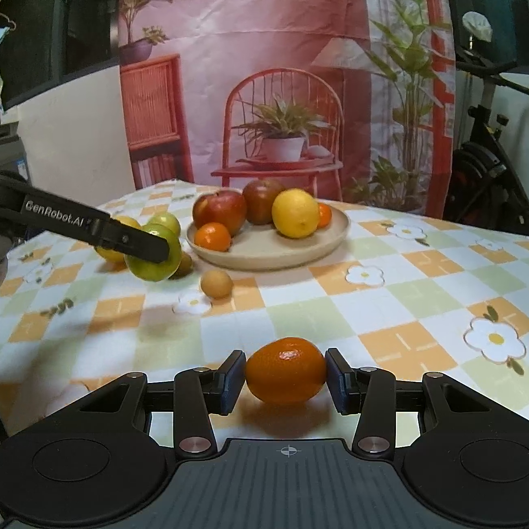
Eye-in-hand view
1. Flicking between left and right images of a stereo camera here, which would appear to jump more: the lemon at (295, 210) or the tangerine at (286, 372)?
the tangerine
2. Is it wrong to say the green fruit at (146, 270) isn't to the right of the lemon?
no
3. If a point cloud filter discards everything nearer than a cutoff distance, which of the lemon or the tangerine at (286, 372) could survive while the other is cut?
the lemon
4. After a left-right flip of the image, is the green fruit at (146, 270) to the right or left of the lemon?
right
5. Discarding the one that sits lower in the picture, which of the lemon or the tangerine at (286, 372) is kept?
the lemon
